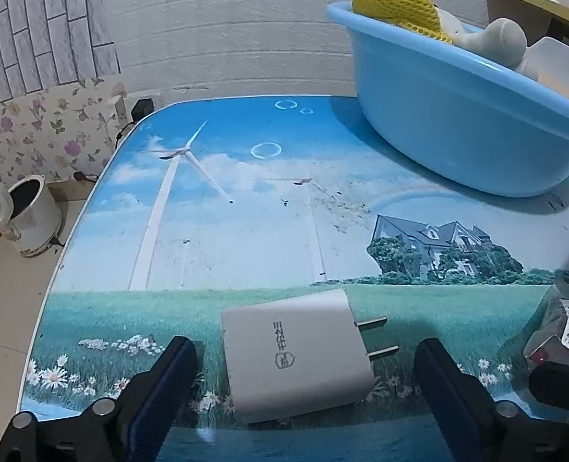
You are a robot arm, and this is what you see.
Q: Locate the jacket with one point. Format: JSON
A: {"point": null}
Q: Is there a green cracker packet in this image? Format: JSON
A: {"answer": false}
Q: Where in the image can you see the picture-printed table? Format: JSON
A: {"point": [250, 219]}
